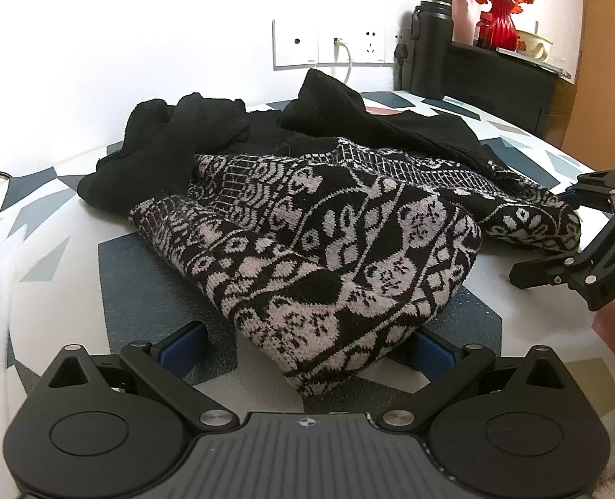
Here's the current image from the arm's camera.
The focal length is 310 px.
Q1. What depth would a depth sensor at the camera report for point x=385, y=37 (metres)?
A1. 0.534

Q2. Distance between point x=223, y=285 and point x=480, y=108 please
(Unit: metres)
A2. 0.719

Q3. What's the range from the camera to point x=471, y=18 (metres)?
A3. 0.606

